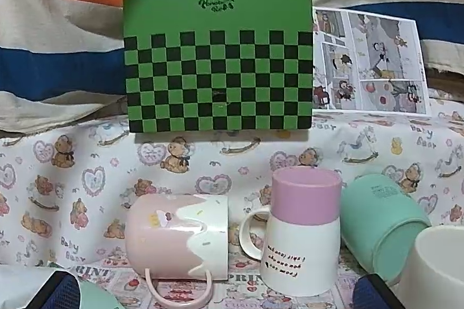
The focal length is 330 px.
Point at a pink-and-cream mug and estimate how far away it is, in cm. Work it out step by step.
Position in the image: (176, 237)
Opposite edges: (126, 252), (227, 252)
Span in the image = 227 - 126 = 101 px
Real span ≈ 9.1 cm
Distance from the camera = focal length * real span / span in the image = 330 * 9.1 / 101 = 29.7 cm
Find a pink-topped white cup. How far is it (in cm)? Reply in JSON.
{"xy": [299, 256], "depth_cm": 27.0}
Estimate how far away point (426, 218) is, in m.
0.261
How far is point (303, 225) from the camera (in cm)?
26.3
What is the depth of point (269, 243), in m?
0.291
